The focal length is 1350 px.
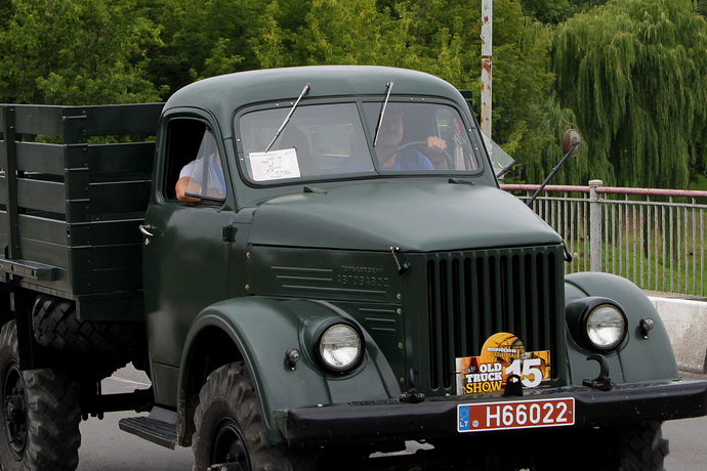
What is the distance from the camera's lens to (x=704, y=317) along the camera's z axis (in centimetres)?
1232

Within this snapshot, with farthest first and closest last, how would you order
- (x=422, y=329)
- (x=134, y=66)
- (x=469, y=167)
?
(x=134, y=66), (x=469, y=167), (x=422, y=329)

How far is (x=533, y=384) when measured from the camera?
5.67m

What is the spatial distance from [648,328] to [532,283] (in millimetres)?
764

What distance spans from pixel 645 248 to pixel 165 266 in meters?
8.20

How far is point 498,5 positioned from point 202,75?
13.9 meters

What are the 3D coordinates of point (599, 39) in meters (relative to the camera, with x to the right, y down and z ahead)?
(8.70, -6.93, 47.91)

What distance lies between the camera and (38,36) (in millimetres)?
37785

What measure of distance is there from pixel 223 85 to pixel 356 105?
0.68 m

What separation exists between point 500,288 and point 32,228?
2960mm

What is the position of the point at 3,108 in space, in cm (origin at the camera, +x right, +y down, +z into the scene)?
(-196, -71, 752)

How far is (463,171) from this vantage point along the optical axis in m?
6.79

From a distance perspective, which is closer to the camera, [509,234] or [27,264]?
[509,234]

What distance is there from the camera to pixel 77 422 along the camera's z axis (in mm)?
7638

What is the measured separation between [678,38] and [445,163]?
1741 inches

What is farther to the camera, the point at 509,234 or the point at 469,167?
the point at 469,167

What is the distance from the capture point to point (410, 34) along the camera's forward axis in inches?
2016

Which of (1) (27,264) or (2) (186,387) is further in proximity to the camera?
(1) (27,264)

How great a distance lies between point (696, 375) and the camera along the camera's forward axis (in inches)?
482

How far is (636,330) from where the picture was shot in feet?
20.0

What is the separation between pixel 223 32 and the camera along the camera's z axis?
1708 inches

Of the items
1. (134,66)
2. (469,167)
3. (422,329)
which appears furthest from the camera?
(134,66)

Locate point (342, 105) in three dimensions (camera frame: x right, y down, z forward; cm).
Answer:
(-5, -65, 674)
